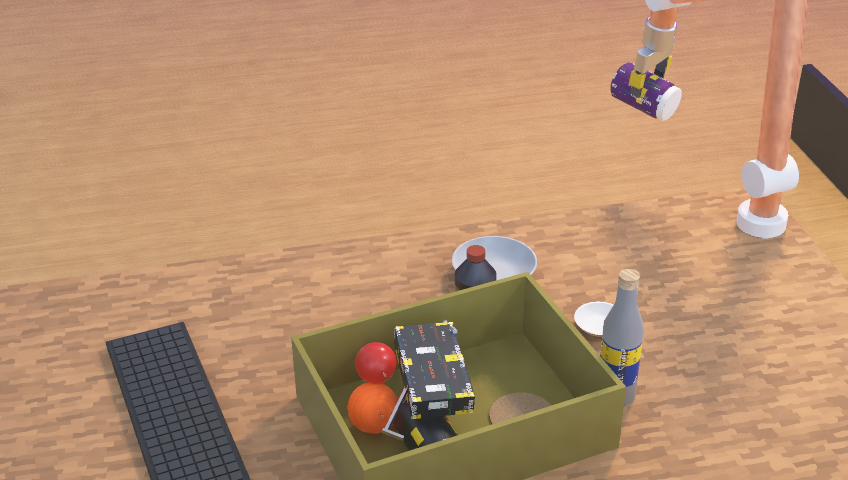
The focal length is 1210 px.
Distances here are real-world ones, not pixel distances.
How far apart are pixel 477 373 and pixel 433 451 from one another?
31.2 centimetres

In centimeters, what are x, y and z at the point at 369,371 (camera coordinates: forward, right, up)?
(176.6, -7.9, -19.1)

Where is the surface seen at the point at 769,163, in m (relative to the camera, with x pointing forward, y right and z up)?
(2.159, 0.615, 0.136)

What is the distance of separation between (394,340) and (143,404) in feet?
1.297

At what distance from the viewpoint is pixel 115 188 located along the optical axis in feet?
12.492

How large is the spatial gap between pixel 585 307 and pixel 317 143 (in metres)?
2.127

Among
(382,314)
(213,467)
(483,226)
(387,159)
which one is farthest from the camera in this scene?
(387,159)

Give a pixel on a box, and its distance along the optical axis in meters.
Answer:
(433, 370), 1.769 meters

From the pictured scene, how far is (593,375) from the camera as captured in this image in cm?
179.4

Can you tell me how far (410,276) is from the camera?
2141 millimetres

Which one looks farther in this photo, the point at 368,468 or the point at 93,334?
the point at 93,334

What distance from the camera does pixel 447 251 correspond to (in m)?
2.202

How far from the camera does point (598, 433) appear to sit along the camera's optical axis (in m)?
1.756

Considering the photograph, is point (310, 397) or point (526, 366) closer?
point (310, 397)

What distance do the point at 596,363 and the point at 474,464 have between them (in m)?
0.244

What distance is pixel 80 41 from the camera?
4.664 meters

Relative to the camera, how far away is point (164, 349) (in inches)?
77.21

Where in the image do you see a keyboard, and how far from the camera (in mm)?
[174,407], 1850 mm

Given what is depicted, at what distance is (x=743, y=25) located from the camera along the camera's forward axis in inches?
186.72
